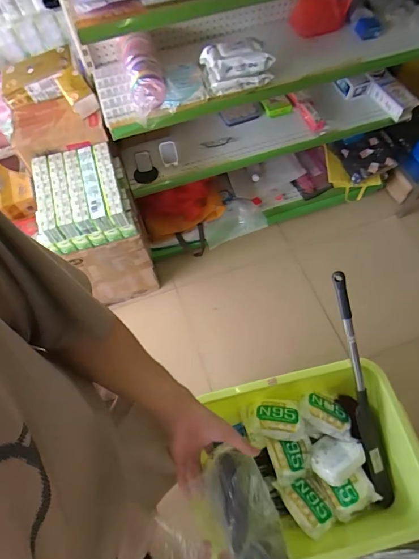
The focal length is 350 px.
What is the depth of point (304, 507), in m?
0.803
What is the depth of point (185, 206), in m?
1.473
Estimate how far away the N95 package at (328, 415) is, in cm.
89.5
